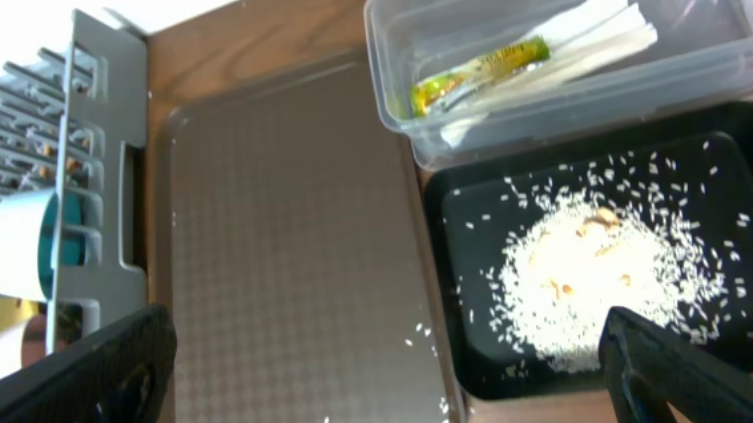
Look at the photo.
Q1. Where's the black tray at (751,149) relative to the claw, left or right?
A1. Right.

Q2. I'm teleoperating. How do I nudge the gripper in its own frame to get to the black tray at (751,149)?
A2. 29.2 centimetres right, 4.4 centimetres down, 25.1 centimetres forward.

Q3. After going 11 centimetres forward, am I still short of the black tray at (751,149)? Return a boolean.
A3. True

